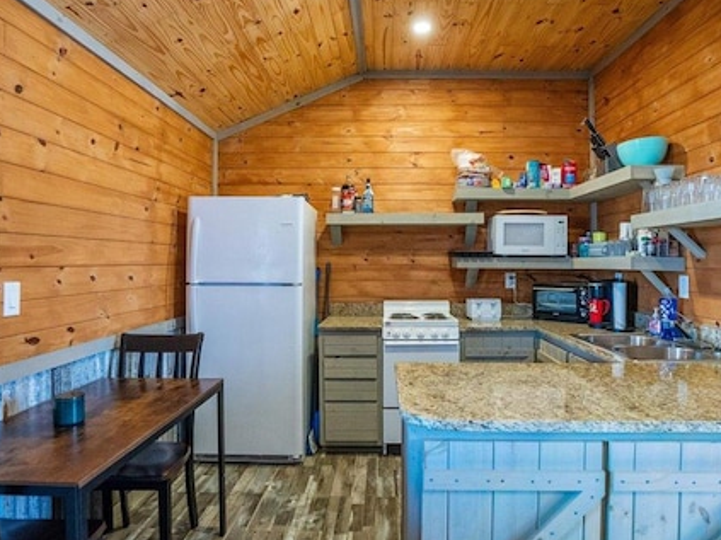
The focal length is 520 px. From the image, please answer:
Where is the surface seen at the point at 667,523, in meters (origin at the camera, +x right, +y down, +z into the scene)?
(0.82, 0.68, 1.39)

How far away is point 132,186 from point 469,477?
2276mm

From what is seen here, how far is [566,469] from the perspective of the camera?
4.55 feet

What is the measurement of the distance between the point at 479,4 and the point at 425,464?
2463mm

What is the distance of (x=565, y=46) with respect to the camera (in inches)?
134

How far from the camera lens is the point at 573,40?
3.28 m

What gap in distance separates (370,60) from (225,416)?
2.63 metres

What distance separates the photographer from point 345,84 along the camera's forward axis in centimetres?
396

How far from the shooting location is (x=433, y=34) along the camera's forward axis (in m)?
3.23

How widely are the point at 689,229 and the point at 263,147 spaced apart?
2.90 meters

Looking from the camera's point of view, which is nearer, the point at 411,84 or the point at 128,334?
the point at 128,334

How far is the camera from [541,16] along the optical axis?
295 centimetres

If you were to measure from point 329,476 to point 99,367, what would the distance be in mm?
1459

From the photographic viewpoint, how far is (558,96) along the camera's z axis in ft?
12.9

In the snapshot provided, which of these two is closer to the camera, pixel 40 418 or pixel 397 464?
pixel 40 418

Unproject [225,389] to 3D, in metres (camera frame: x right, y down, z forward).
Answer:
(-0.82, 0.73, 3.22)

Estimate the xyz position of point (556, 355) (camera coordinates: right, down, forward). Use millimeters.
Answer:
(1161, 502, 3057)

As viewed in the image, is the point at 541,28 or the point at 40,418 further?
the point at 541,28

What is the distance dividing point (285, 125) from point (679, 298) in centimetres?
290

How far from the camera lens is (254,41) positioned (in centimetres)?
282

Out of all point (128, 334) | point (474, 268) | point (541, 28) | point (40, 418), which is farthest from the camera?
point (474, 268)

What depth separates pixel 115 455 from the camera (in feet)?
4.94

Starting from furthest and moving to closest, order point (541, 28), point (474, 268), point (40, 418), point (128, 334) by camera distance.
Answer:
1. point (474, 268)
2. point (541, 28)
3. point (128, 334)
4. point (40, 418)
